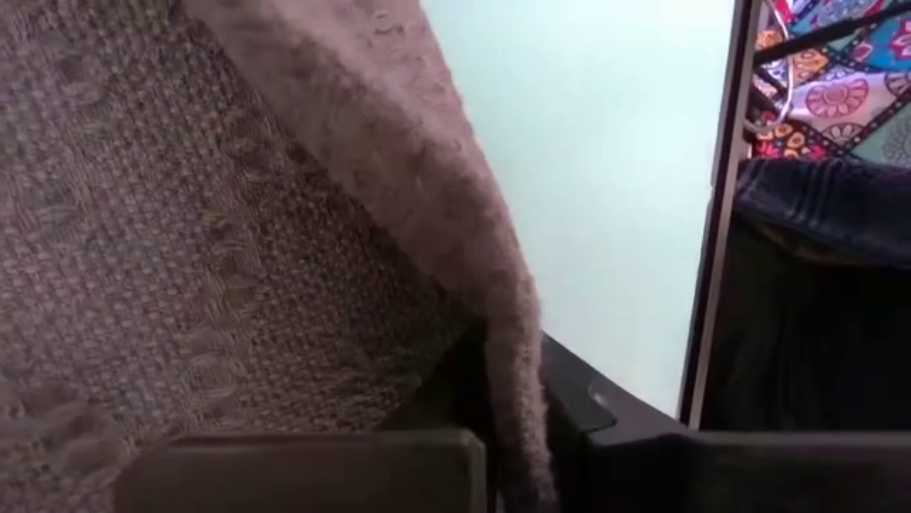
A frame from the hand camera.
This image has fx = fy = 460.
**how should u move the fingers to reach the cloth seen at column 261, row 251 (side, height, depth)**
48 mm to the left; 27 mm up; 14 mm back

